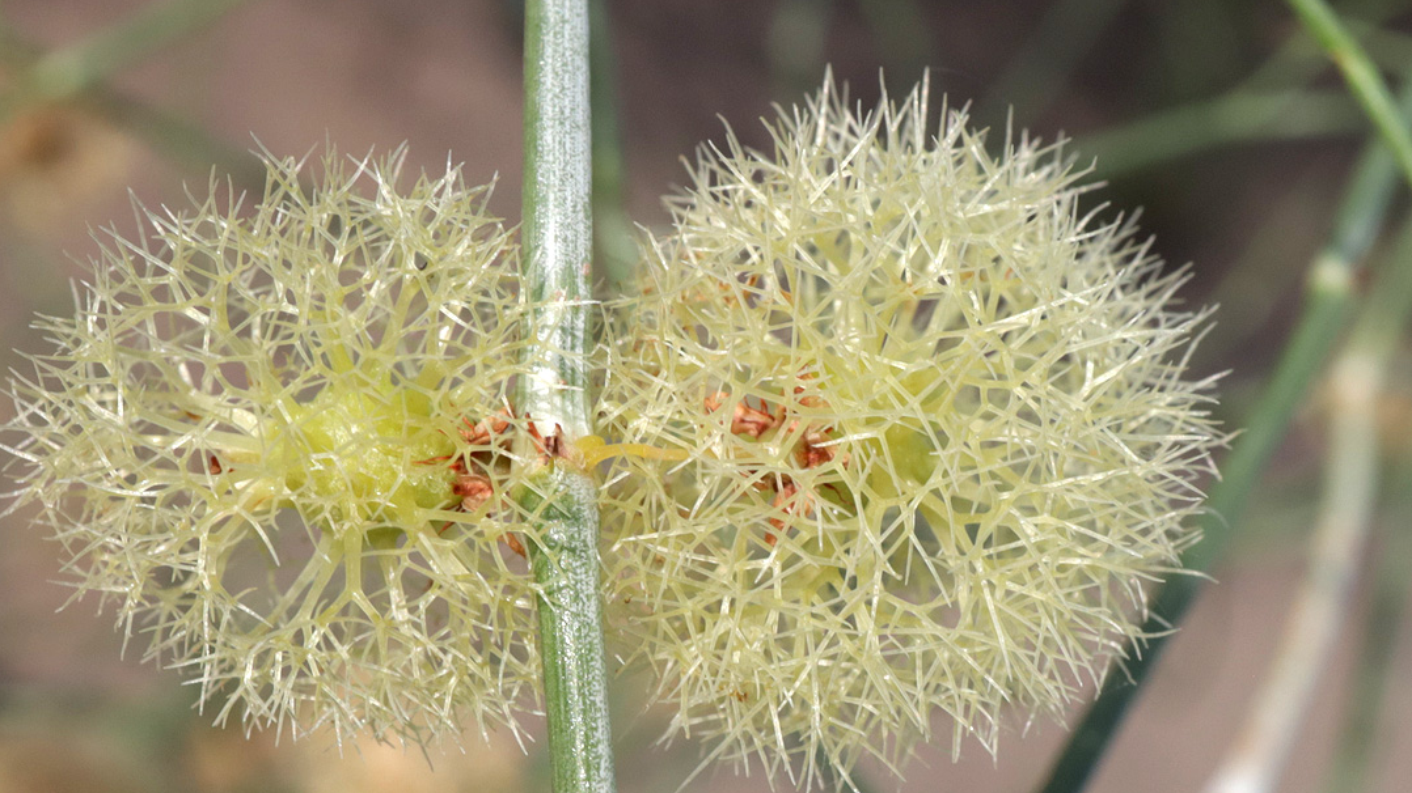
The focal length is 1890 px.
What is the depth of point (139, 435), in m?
0.041
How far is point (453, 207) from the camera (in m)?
0.041
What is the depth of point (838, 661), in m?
0.041
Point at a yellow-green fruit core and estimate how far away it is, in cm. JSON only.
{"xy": [356, 454], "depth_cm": 4.0}
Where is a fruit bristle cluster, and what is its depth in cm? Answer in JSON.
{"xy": [749, 439], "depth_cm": 4.1}
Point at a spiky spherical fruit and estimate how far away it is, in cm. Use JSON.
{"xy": [892, 435], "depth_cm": 4.2}
